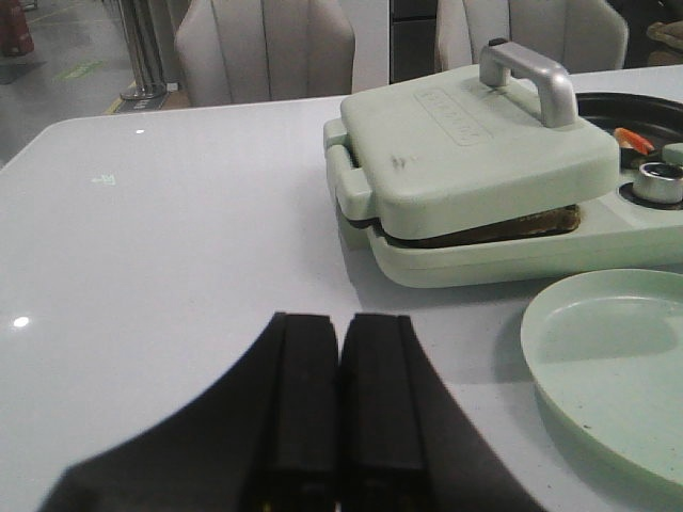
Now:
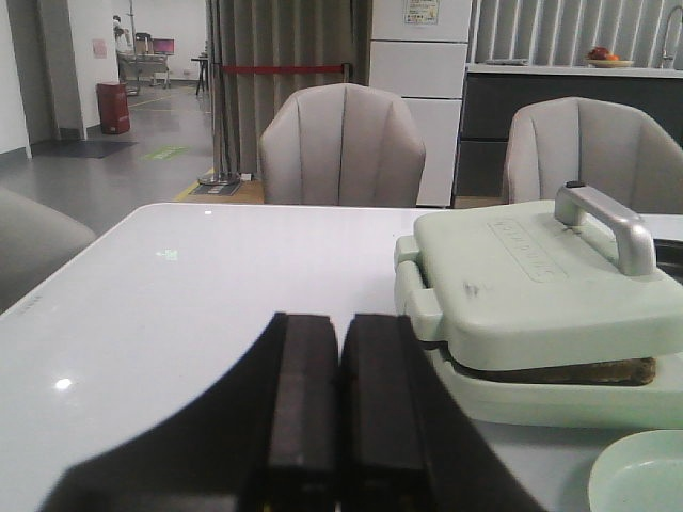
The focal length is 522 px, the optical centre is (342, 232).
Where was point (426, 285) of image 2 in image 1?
[355, 166]
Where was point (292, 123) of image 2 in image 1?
[207, 17]
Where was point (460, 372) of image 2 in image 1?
[393, 245]
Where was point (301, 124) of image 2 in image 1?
[217, 17]
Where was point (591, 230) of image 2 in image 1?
[516, 89]
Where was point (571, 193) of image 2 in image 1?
[494, 51]
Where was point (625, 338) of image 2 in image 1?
[549, 189]
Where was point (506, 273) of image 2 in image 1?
[432, 142]
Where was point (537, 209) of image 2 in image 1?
[462, 75]
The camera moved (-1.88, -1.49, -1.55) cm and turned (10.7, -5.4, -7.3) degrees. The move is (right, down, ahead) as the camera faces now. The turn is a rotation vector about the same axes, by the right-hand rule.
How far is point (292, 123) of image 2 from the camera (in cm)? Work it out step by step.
Same point in image 1: (207, 17)
Lens distortion: small
With the camera's turn undone = (207, 17) rotated by (-10.7, 5.4, 7.3) degrees = (285, 115)
Parallax in y = 115 − 123 = -8 px, too small to triangulate
Estimated depth ≈ 158.8 cm
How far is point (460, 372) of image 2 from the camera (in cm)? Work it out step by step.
Same point in image 1: (393, 245)
Lens distortion: small
With the camera's turn undone = (393, 245) rotated by (-10.7, 5.4, 7.3) degrees = (437, 355)
Parallax in x = 437 − 460 = -23 px
Pixels from centre = 437 − 342 = 95 px
Depth = (focal length × move right − pixels from centre × move ahead) ÷ parallax = (522 × (-1.88) − 95 × (-1.55)) ÷ (-23) = (-981.36 − (-147.25)) ÷ (-23) = -834.11 ÷ (-23) = 36.3 cm
